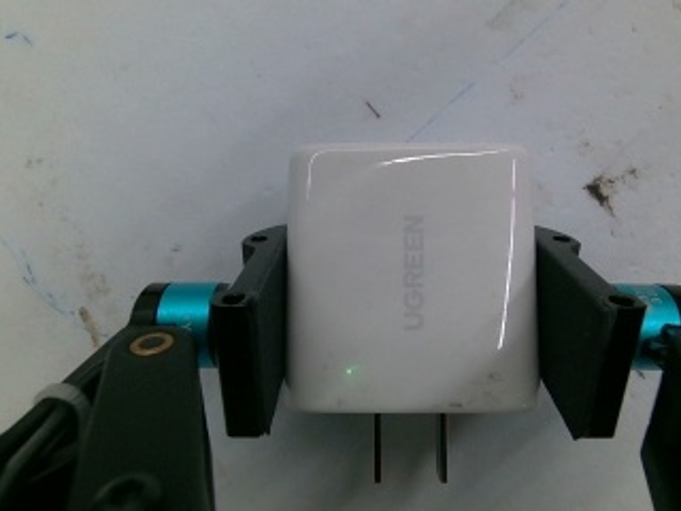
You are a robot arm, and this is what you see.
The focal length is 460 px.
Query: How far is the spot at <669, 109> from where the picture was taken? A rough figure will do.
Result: ~11 cm
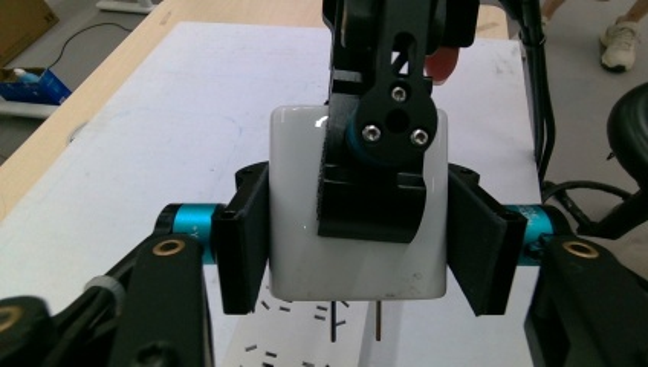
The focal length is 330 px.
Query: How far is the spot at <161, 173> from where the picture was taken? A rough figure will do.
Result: ~35 cm
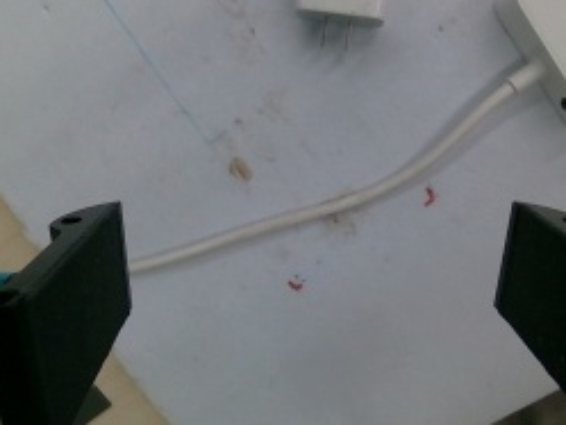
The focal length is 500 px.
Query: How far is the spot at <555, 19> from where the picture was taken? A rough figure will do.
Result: ~24 cm
